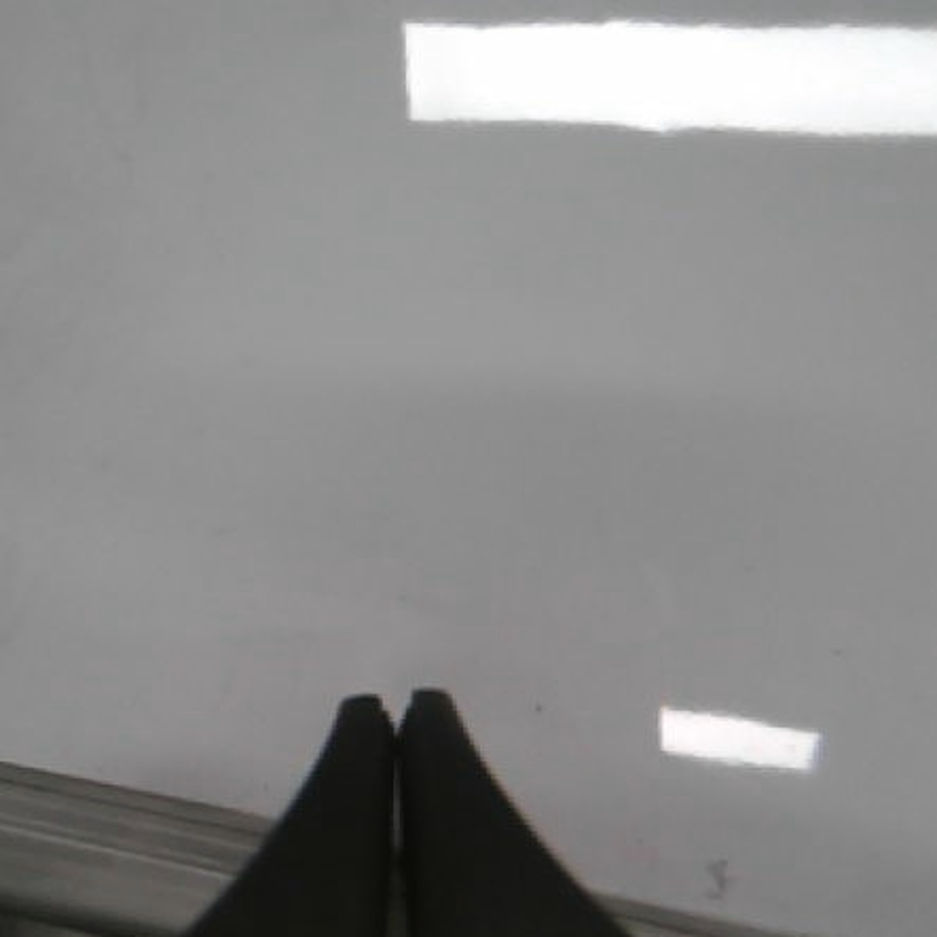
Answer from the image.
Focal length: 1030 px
Prompt: Within 0.9 cm, is the end effector aimed at the board @ (350, 424)?
Response: no

